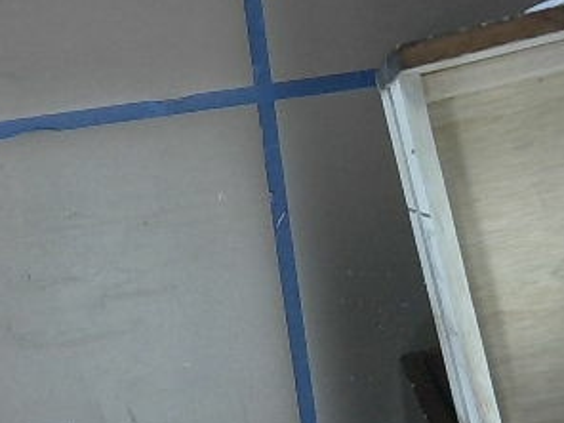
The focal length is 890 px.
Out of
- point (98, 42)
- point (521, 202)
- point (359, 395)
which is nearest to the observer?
point (521, 202)

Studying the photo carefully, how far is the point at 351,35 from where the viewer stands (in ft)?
1.645

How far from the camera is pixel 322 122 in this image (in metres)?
0.509

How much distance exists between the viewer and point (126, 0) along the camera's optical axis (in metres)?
0.497

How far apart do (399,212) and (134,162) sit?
0.155 m

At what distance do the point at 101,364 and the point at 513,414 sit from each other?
24.6 centimetres

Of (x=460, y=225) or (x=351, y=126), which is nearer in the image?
(x=460, y=225)

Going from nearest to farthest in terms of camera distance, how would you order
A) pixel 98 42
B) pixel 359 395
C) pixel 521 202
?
pixel 521 202
pixel 98 42
pixel 359 395

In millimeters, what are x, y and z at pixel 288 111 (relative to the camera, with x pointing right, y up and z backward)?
(4, 57, -507)

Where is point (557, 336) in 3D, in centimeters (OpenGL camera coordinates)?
(12.4, -5.6, -40.0)

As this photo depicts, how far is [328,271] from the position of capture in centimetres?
52.2

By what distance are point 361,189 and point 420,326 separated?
0.089 m

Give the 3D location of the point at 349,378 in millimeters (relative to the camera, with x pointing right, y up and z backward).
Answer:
(40, -100, -532)

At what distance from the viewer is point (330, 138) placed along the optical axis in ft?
1.673

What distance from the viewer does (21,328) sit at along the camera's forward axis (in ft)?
1.720

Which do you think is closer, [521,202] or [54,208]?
[521,202]

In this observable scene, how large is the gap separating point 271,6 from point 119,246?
0.163 m

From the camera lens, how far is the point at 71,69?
502mm

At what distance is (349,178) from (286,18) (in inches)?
3.83

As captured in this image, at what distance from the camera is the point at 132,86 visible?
1.654 ft

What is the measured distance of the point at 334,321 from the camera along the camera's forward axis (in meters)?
0.526

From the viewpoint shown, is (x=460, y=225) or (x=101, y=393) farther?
(x=101, y=393)

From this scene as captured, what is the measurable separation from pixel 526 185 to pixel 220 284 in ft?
0.651
